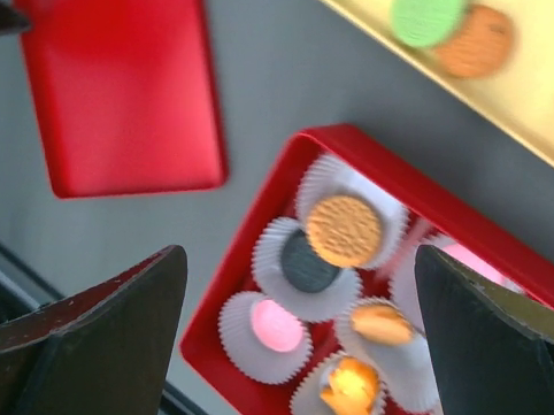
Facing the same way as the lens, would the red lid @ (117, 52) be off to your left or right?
Left.
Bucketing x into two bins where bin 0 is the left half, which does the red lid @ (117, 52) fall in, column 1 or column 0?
Column 0.
